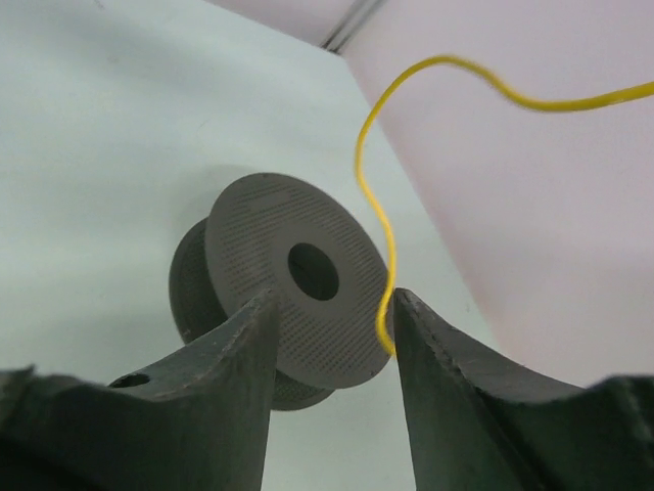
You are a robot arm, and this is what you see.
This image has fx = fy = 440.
- Is a leftward sweep from the image centre the one that risks meeting the dark grey perforated spool @ (x=197, y=311)?
- Yes.
- Compared with panning right, does panning the camera left carry less or more chance of the dark grey perforated spool @ (x=197, y=311) blocking the middle of the view?
- More.
